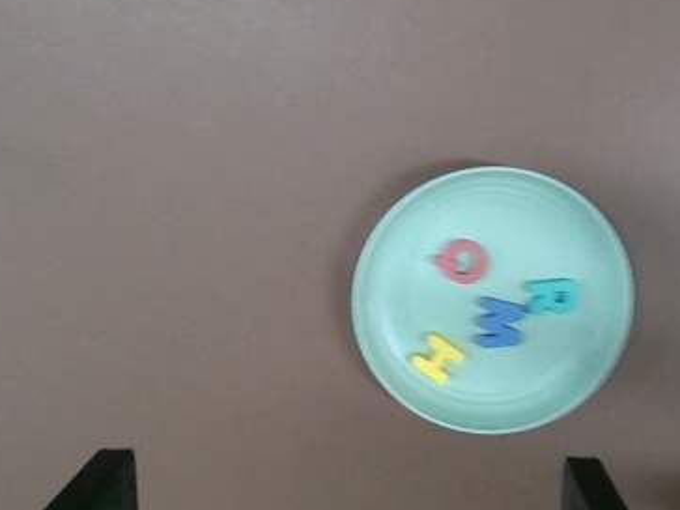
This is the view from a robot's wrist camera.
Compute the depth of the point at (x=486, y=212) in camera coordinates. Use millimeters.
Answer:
~526 mm
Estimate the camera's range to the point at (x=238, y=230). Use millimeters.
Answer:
~552 mm
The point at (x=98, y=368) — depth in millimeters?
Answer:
~586 mm
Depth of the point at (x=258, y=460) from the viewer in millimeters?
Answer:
~591 mm
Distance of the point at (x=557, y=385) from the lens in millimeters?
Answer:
~540 mm
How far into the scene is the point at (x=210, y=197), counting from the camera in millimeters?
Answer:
~548 mm
